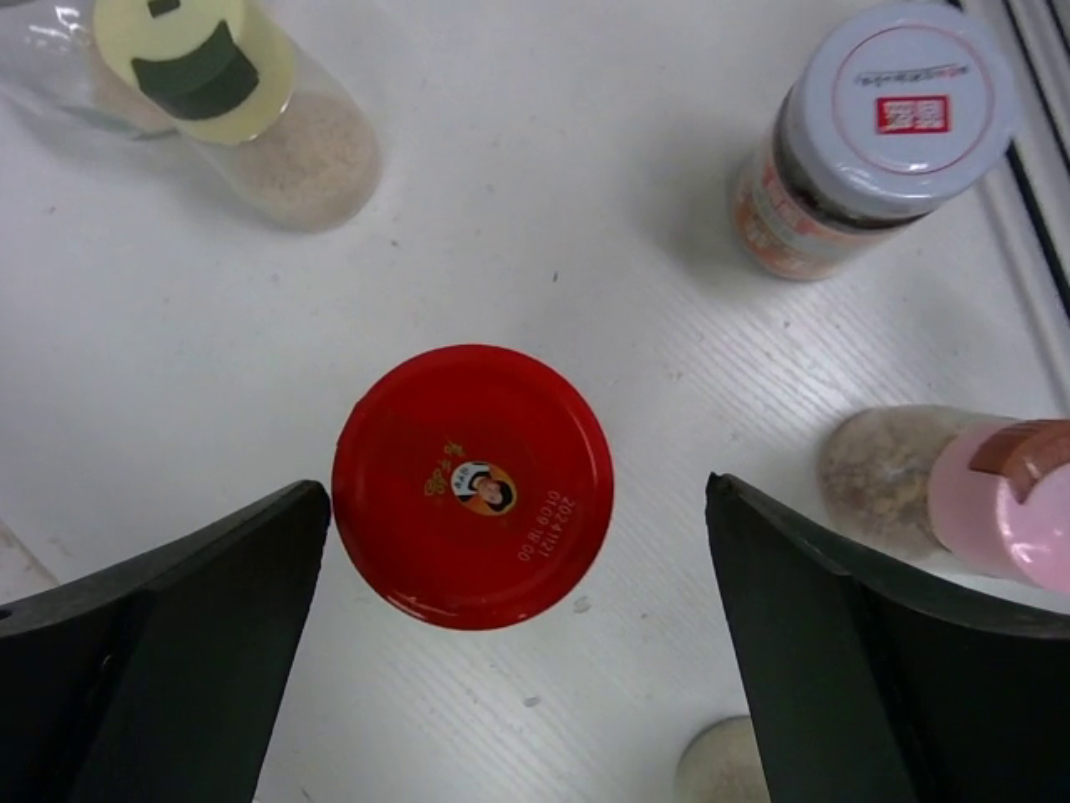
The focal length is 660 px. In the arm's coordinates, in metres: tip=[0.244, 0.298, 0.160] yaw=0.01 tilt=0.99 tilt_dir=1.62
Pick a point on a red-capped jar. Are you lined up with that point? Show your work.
Red-capped jar: at (473, 485)
Going straight down, the gripper lands at: (515, 491)
Offset right in the picture ≈ -0.009 m
Offset up in the picture ≈ 0.002 m
Picture right, in the arm's axes = (cos(yaw), sin(yaw)) = (cos(0.01), sin(0.01)) = (1.000, 0.010)
Picture up, in the arm's axes = (-sin(yaw), cos(yaw)) = (-0.010, 1.000)
Move = offset right * picture right + offset up * picture up = -0.009 * (1.000, 0.010) + 0.002 * (-0.010, 1.000) = (-0.009, 0.002) m
Goal = tip + move = (0.244, 0.298) + (-0.009, 0.002) = (0.235, 0.300) m
Distance to move = sqrt((-0.009)^2 + 0.002^2) = 0.009 m
Lined up (within 0.02 m)? 0.009 < 0.02, so yes
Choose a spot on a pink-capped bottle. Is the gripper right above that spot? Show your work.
Pink-capped bottle: at (1003, 502)
Going straight down, the gripper lands at: (515, 491)
Offset right in the picture ≈ 0.127 m
Offset up in the picture ≈ -0.004 m
Picture right, in the arm's axes = (cos(yaw), sin(yaw)) = (cos(0.01), sin(0.01)) = (1.000, 0.010)
Picture up, in the arm's axes = (-sin(yaw), cos(yaw)) = (-0.010, 1.000)
Move = offset right * picture right + offset up * picture up = 0.127 * (1.000, 0.010) + (-0.004) * (-0.010, 1.000) = (0.127, -0.003) m
Goal = tip + move = (0.244, 0.298) + (0.127, -0.003) = (0.371, 0.295) m
Distance to move = sqrt(0.127^2 + (-0.003)^2) = 0.127 m
Lined up (within 0.02 m)? 0.127 >= 0.02, so no
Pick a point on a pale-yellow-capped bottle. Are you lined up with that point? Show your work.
Pale-yellow-capped bottle: at (218, 84)
Going straight down, the gripper lands at: (515, 491)
Offset right in the picture ≈ -0.092 m
Offset up in the picture ≈ 0.122 m
Picture right, in the arm's axes = (cos(yaw), sin(yaw)) = (cos(0.01), sin(0.01)) = (1.000, 0.010)
Picture up, in the arm's axes = (-sin(yaw), cos(yaw)) = (-0.010, 1.000)
Move = offset right * picture right + offset up * picture up = -0.092 * (1.000, 0.010) + 0.122 * (-0.010, 1.000) = (-0.093, 0.121) m
Goal = tip + move = (0.244, 0.298) + (-0.093, 0.121) = (0.151, 0.419) m
Distance to move = sqrt((-0.093)^2 + 0.121^2) = 0.153 m
Lined up (within 0.02 m)? 0.153 >= 0.02, so no
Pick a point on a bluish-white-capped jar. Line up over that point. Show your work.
Bluish-white-capped jar: at (886, 116)
Going straight down, the gripper lands at: (515, 491)
Offset right in the picture ≈ 0.107 m
Offset up in the picture ≈ 0.108 m
Picture right, in the arm's axes = (cos(yaw), sin(yaw)) = (cos(0.01), sin(0.01)) = (1.000, 0.010)
Picture up, in the arm's axes = (-sin(yaw), cos(yaw)) = (-0.010, 1.000)
Move = offset right * picture right + offset up * picture up = 0.107 * (1.000, 0.010) + 0.108 * (-0.010, 1.000) = (0.106, 0.109) m
Goal = tip + move = (0.244, 0.298) + (0.106, 0.109) = (0.350, 0.407) m
Distance to move = sqrt(0.106^2 + 0.109^2) = 0.152 m
Lined up before moving (within 0.02 m)? 0.152 >= 0.02, so no
